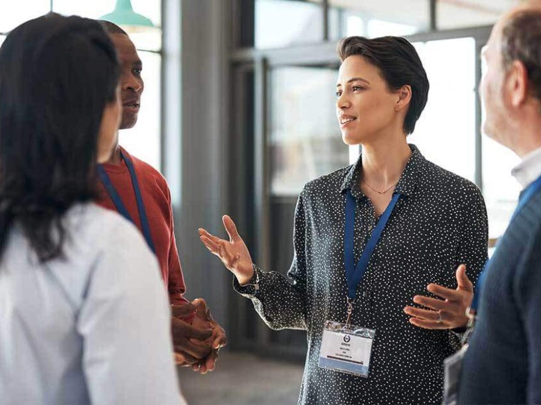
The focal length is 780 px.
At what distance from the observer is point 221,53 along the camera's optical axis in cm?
651

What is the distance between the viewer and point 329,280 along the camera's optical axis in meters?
2.14

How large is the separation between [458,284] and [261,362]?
14.9 feet

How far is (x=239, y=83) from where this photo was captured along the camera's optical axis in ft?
21.5

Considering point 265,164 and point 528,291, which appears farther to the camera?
point 265,164

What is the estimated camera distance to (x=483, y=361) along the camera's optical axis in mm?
1282

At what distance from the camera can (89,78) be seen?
1225mm

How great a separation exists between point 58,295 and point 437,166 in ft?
4.49

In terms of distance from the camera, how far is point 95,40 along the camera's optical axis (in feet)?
4.14

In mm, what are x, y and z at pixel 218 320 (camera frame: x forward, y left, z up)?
(6499, 432, -986)

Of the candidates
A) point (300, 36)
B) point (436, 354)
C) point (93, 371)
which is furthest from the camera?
point (300, 36)

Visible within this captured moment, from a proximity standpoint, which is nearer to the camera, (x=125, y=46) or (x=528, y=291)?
(x=528, y=291)

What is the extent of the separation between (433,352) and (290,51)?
4.43 metres

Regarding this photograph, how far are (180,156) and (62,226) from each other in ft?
17.1

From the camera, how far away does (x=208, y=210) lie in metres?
6.55

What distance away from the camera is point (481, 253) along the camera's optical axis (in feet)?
6.91

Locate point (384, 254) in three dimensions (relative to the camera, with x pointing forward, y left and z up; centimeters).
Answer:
(208, -30, -14)

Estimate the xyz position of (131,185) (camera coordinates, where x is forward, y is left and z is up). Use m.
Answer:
(2.07, 0.37, 0.04)

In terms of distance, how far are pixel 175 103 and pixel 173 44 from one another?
19.0 inches

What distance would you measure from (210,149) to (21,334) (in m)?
5.42

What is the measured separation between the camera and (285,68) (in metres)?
6.32

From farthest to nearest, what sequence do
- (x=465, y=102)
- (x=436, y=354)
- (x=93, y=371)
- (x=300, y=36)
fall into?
1. (x=300, y=36)
2. (x=465, y=102)
3. (x=436, y=354)
4. (x=93, y=371)

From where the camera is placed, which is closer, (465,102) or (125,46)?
(125,46)
